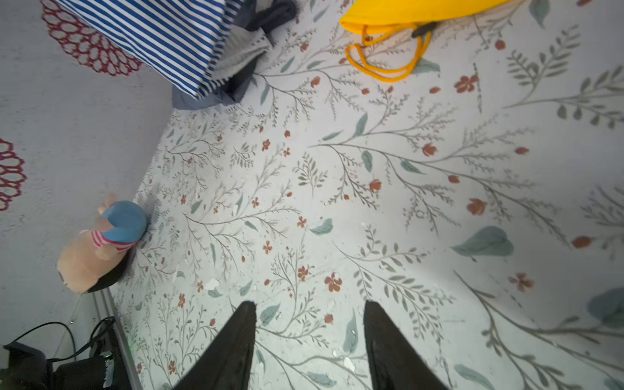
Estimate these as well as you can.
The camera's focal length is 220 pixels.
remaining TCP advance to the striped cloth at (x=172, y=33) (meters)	0.243
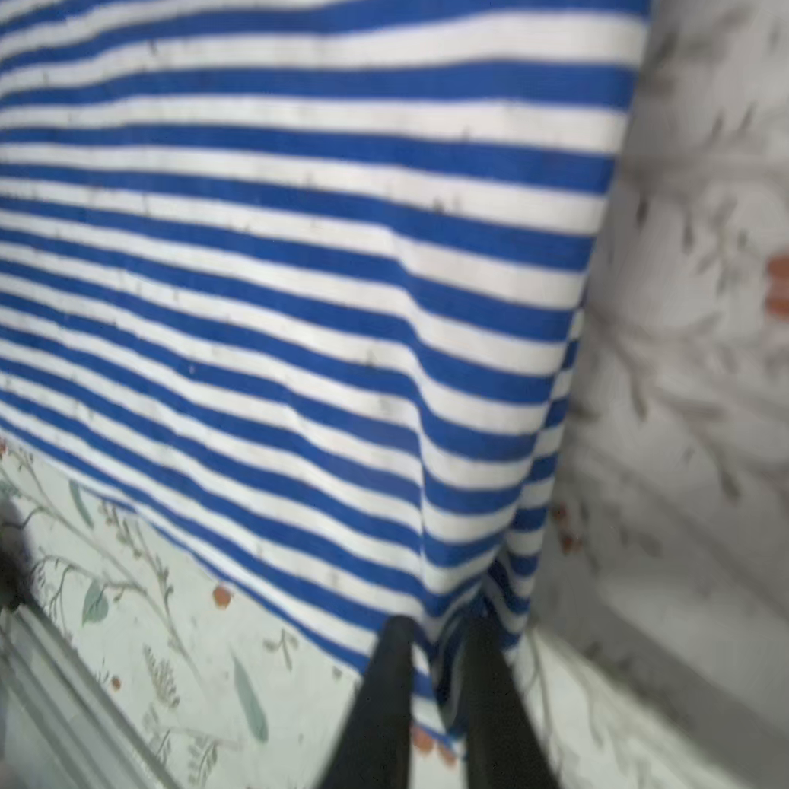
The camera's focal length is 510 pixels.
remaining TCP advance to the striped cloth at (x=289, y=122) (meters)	0.039
